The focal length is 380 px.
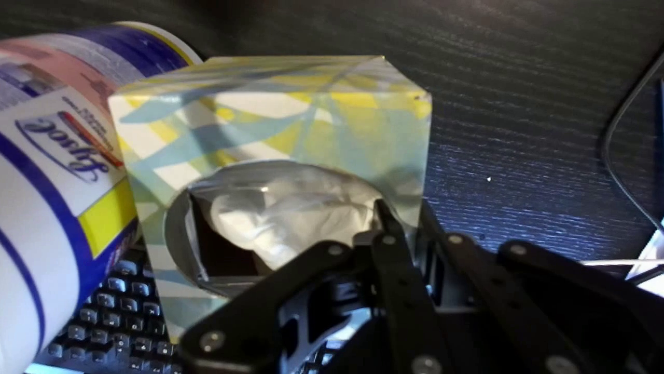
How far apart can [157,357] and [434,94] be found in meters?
0.321

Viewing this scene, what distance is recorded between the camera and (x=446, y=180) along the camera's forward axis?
0.949ft

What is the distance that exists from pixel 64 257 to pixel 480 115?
9.74 inches

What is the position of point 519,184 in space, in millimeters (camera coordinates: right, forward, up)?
(140, 288, 3)

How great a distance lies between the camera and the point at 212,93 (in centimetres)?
12.7

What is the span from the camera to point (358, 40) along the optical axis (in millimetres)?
246

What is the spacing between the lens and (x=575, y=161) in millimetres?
278

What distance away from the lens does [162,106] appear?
5.02 inches

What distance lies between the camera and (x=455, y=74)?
0.830 feet

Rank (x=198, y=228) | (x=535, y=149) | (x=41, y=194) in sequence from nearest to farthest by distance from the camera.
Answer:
(x=41, y=194) → (x=198, y=228) → (x=535, y=149)

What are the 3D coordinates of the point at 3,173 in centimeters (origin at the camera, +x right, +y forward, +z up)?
(-9.3, 10.7, 0.4)

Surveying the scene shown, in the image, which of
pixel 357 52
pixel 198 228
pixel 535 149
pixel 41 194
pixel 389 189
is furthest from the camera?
pixel 535 149

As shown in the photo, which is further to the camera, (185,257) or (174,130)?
(185,257)

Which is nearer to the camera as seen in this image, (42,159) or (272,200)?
(42,159)

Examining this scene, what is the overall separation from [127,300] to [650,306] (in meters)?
0.338

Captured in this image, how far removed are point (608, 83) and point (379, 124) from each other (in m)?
0.209

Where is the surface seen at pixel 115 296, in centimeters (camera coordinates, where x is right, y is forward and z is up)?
(-18.1, 31.5, -9.0)

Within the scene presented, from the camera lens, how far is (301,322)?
104mm

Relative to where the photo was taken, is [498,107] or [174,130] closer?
[174,130]

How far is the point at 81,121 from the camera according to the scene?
0.454 ft

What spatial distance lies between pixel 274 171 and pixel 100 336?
278 mm

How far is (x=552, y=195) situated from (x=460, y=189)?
7.0cm

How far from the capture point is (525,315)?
0.085m
